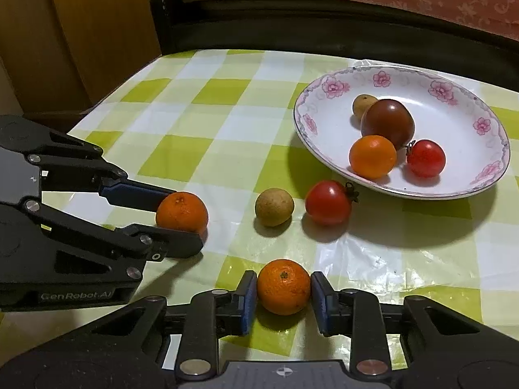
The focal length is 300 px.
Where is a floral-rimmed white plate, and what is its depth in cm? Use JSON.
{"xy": [450, 116], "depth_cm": 24.7}
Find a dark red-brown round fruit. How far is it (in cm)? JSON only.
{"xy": [389, 119], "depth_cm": 20.6}
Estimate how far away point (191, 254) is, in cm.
18.0
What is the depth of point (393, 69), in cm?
27.3
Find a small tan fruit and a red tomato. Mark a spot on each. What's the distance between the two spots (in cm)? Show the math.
Small tan fruit: pixel (274, 206), depth ≈ 19.2 cm
Red tomato: pixel (425, 156), depth ≈ 19.5 cm
Difference in the image plane ≈ 11.1 cm
Depth difference = 19.5 - 19.2 = 0.3 cm
Straight-line distance = √(difference in the image plane² + depth difference²) = √(11.1² + 0.3²) = 11.1 cm
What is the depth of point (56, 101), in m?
0.624
